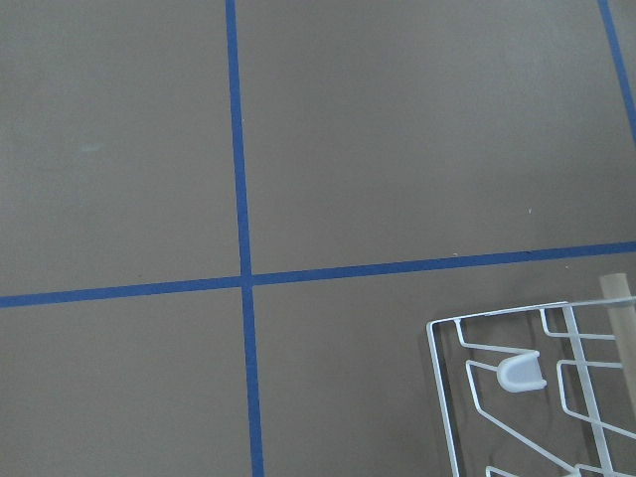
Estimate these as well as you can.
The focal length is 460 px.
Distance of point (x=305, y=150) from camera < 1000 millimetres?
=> yes
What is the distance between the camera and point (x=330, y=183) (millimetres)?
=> 450 millimetres
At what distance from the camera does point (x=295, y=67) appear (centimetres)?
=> 47.5 centimetres
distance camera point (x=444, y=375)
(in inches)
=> 16.3 inches
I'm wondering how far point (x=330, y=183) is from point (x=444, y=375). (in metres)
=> 0.207 metres
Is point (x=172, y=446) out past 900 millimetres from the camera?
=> no
